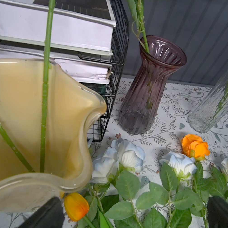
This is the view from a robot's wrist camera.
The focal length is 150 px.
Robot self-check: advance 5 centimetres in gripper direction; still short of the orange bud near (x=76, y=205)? Yes.
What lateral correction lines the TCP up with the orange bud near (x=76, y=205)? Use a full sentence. The side-to-side move that centers the gripper on the orange bud near (x=76, y=205) is 9.7 centimetres to the left.
